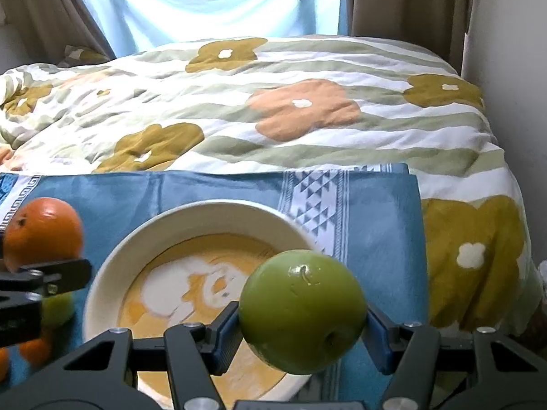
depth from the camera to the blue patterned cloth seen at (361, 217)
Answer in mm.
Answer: 318 millimeters.
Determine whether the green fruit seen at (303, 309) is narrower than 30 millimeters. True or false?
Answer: false
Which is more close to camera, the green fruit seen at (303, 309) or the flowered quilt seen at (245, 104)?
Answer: The green fruit sits closer.
